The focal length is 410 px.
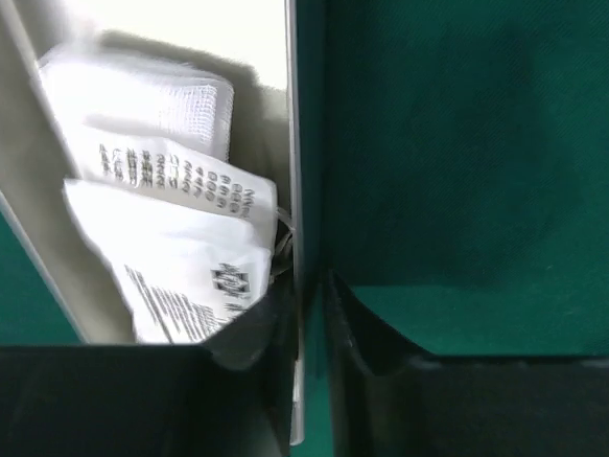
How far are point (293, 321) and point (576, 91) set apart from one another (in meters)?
0.091

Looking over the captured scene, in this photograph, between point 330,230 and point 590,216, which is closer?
point 590,216

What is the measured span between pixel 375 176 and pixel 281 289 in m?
0.043

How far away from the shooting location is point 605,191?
0.104 metres

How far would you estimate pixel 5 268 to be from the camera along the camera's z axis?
0.202m

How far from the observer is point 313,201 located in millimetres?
117

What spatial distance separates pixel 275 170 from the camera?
0.394 feet

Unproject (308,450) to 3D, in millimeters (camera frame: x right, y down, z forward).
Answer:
(3, 137, 252)

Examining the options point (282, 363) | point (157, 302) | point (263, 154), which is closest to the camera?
point (282, 363)

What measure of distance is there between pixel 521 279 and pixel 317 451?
18.4cm

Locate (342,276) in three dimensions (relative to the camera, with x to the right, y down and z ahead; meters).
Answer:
(0.014, 0.017, 0.148)

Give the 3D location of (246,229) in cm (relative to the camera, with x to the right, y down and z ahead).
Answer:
(-1.6, 0.0, 11.3)

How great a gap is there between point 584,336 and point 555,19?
4.20 inches

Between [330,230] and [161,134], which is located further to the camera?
[330,230]

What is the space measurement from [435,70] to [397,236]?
0.053 metres

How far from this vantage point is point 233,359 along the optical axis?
0.235ft

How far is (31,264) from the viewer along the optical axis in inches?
7.66

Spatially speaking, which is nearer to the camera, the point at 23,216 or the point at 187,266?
the point at 187,266

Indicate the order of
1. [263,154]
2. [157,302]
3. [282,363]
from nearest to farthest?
1. [282,363]
2. [263,154]
3. [157,302]

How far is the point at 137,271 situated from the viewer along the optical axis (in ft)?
0.439

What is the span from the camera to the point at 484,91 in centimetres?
9.6

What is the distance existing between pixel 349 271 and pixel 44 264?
122mm

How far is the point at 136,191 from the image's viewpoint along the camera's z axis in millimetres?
117
